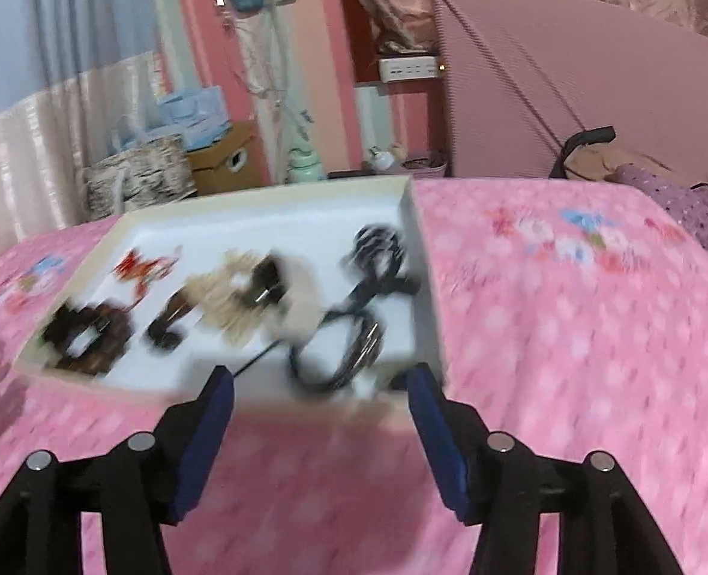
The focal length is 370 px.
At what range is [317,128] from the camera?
0.963m

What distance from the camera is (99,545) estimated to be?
132 mm

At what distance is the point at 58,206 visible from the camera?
0.509 metres

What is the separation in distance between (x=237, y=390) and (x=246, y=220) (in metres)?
0.208

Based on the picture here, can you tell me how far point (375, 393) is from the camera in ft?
0.682

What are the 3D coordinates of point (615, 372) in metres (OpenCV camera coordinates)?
(0.164, 0.054, 0.184)

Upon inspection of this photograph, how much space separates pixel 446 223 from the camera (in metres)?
0.320

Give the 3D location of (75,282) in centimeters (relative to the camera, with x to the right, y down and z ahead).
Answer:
(-27.0, -0.2, 28.6)

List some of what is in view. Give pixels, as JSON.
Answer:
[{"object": "pink headboard", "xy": [617, 77]}, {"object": "black cords", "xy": [354, 350]}]

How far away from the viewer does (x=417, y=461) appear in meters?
0.174

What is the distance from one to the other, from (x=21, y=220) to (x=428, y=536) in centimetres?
77.4

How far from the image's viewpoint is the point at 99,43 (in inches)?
22.87

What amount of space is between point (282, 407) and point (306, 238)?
0.190 m

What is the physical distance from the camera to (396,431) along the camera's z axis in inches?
7.43

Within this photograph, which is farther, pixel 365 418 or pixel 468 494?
pixel 365 418

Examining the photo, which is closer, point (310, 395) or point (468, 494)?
point (468, 494)

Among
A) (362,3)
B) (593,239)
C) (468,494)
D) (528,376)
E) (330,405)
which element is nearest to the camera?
(468,494)

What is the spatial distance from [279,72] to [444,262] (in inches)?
33.41
